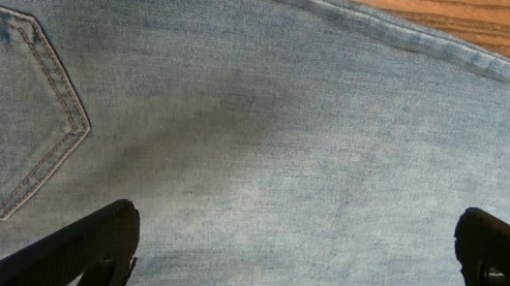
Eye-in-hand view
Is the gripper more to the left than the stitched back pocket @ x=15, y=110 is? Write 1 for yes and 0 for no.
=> 0
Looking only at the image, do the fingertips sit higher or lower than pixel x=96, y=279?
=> Higher.
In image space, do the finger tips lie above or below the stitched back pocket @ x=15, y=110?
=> Below.
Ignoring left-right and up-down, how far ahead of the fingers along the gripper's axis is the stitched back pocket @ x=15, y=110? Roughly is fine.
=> Approx. 9cm.
